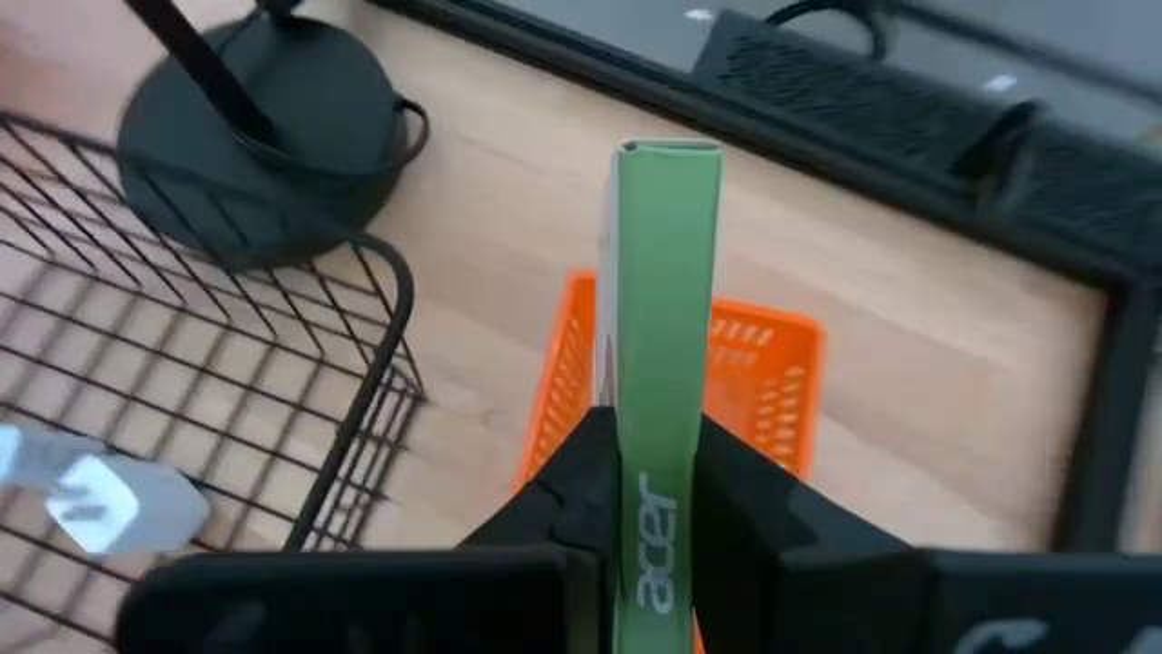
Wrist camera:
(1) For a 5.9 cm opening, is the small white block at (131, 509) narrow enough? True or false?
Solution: true
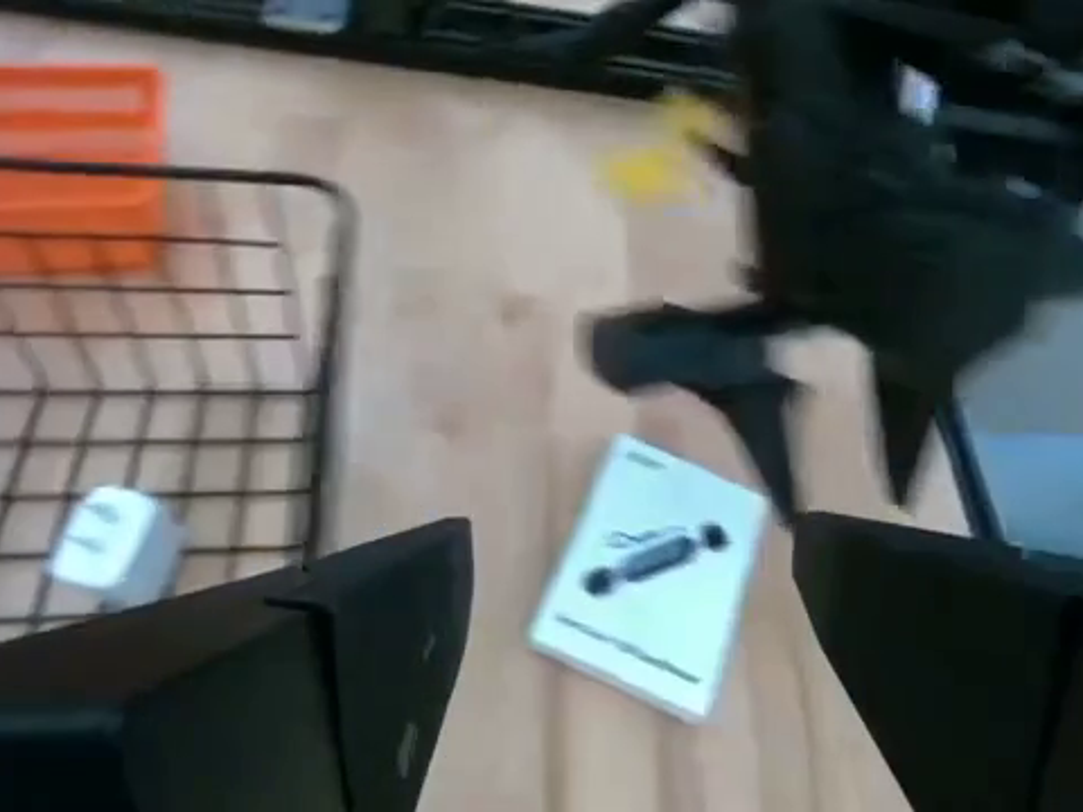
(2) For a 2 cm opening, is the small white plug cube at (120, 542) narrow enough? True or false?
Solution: false
